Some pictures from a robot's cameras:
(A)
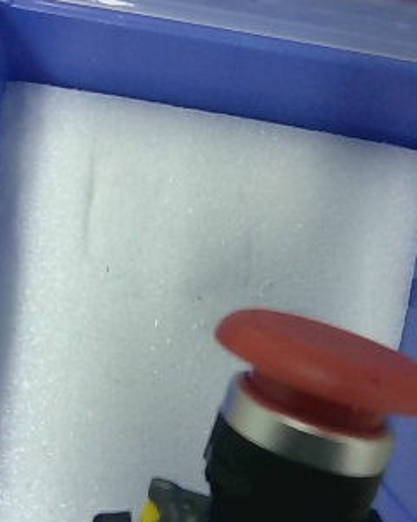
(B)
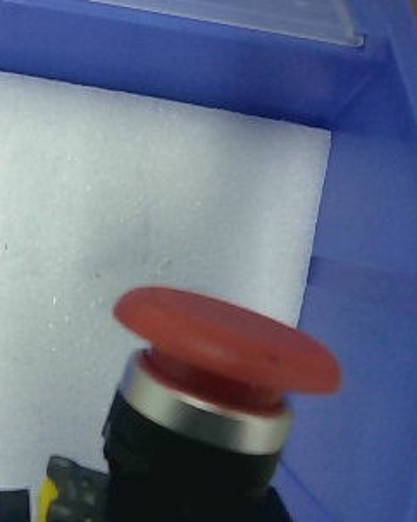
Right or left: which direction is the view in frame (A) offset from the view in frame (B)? left
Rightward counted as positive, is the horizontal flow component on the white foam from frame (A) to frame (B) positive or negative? negative
